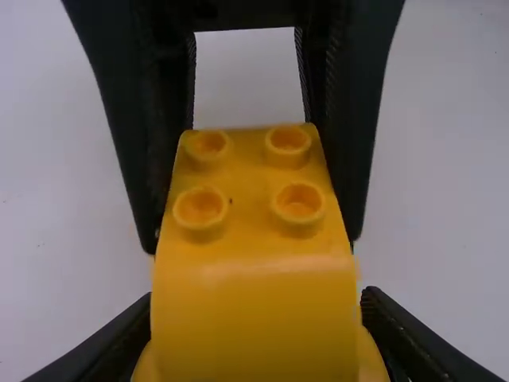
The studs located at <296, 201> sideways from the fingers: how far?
right: 0.6 cm
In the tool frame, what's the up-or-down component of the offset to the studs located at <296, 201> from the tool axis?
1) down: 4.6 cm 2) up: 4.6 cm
2) up: 4.6 cm
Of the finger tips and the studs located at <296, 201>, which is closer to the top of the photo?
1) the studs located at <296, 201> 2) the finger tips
1) the studs located at <296, 201>
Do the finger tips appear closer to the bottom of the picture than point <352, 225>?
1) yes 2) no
1) yes
